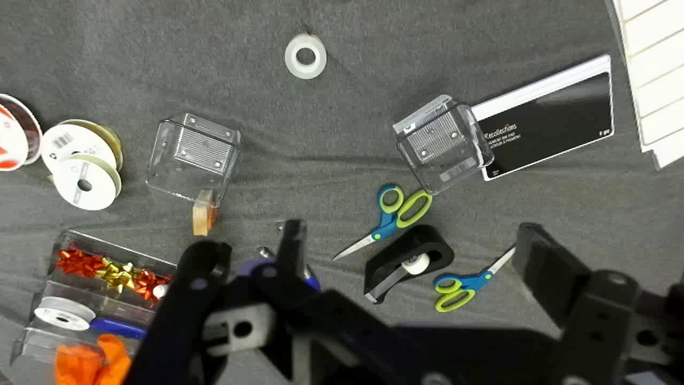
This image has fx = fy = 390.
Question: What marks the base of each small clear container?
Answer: A panel of parallel ridges

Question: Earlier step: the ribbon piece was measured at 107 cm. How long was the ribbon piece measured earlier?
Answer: 107 cm

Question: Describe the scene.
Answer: Craft and gift-wrapping supplies are spread over a cloth, including scissors, ribbon spools, tape, shiny bows and clear plastic containers. A flat branded pack lies towards the upper right. Dark gripper parts cover much of the lower part of the view.

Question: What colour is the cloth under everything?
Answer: The cloth is dark grey.

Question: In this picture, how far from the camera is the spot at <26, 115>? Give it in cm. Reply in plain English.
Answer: 51.9 cm.

